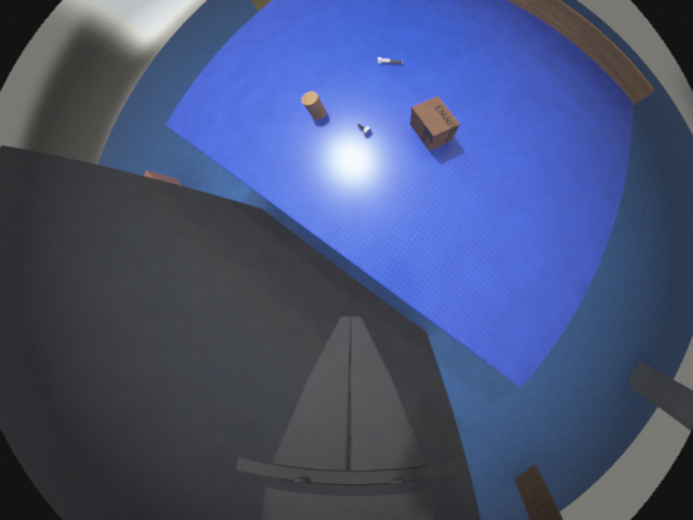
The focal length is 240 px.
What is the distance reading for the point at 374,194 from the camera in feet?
1.45

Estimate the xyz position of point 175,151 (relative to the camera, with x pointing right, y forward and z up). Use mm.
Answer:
(-1609, 1696, 1027)

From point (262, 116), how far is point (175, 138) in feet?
6.79

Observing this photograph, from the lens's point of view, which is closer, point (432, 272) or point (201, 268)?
point (432, 272)

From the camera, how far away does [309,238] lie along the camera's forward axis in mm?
1448

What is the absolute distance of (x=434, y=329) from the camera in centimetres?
131.5

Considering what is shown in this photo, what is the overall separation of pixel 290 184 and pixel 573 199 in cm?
63.1

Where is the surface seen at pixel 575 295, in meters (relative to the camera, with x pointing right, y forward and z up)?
(0.509, 0.355, -0.078)

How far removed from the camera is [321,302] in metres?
0.75

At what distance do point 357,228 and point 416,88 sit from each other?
0.34 metres

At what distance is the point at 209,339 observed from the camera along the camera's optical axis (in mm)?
316

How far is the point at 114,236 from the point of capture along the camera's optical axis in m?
0.31

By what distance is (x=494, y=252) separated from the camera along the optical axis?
1.305 feet

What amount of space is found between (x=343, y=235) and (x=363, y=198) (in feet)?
0.26

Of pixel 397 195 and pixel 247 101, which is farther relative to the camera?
pixel 247 101

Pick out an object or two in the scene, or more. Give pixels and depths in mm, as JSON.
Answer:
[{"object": "bolt", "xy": [364, 129], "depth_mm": 421}, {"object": "cylinder", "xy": [314, 105], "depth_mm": 403}, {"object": "box", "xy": [433, 122], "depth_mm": 346}]

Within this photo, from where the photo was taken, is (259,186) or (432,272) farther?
(259,186)

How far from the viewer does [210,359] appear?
285mm
